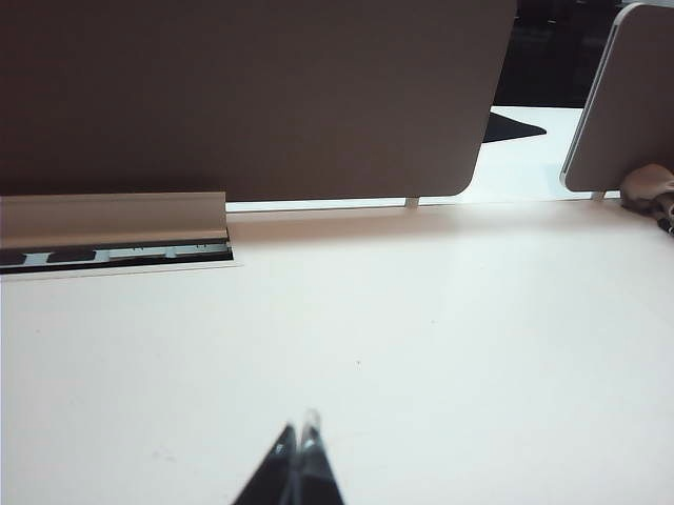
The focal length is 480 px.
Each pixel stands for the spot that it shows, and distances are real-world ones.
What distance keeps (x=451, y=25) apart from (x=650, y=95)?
41.0cm

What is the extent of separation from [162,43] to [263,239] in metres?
0.273

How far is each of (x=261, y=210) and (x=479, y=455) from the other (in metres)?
0.491

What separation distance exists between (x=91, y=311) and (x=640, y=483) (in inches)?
21.13

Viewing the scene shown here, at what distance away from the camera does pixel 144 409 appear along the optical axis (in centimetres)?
40.3

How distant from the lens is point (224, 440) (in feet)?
1.263

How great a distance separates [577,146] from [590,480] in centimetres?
64.0

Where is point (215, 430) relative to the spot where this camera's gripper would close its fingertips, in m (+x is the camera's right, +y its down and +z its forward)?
(-0.098, 0.107, 0.297)

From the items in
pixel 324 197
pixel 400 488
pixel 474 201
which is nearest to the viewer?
pixel 400 488

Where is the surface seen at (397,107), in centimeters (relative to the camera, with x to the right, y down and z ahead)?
(7.7, -21.8, 71.4)

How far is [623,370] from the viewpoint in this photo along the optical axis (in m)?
0.512

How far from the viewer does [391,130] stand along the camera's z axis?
73.1cm

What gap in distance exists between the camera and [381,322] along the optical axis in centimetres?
54.0

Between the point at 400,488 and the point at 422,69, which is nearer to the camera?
the point at 400,488

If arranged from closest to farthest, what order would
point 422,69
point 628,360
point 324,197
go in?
point 628,360, point 422,69, point 324,197

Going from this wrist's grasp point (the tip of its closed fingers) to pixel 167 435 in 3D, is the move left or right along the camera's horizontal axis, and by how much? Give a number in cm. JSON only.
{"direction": "left", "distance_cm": 13.3}

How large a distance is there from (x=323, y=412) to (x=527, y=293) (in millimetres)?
341

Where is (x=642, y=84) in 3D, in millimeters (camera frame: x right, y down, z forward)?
(503, -287, 814)

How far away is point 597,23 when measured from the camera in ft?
7.725

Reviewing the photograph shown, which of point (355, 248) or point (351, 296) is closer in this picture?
point (351, 296)

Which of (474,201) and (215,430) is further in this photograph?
(474,201)

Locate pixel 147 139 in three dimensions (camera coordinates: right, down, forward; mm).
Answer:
(-261, -151, 632)

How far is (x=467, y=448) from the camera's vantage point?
0.403 metres

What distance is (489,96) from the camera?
752 millimetres

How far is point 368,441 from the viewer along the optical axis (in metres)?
0.399

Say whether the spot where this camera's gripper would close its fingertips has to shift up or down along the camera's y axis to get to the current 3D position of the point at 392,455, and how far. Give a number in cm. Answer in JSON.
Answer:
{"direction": "down", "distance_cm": 12.6}

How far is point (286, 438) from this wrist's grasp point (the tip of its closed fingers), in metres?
0.322
